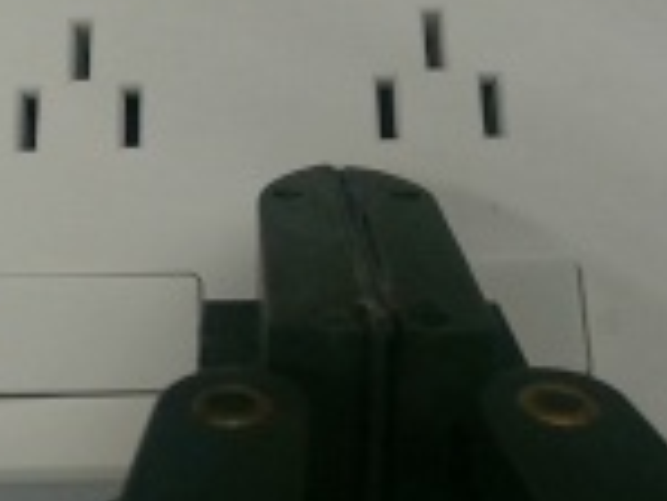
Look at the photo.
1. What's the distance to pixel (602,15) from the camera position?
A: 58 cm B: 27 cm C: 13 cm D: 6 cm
C
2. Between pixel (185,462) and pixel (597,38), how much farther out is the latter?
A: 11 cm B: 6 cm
B
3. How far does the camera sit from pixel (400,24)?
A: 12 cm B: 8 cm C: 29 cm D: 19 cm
A
